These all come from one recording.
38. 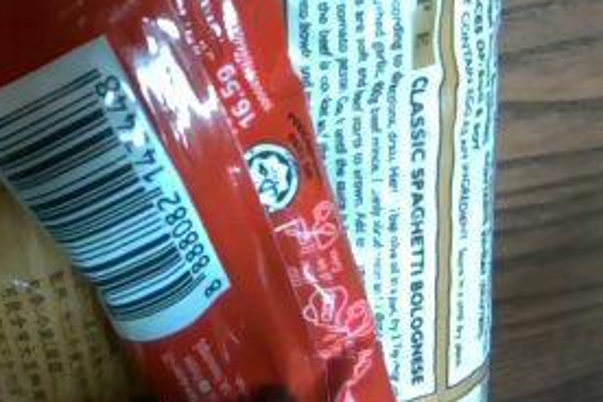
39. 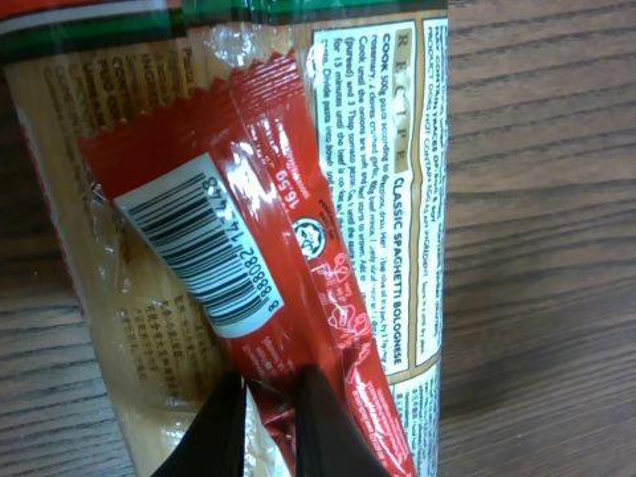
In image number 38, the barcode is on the left.
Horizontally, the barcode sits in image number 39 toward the left.
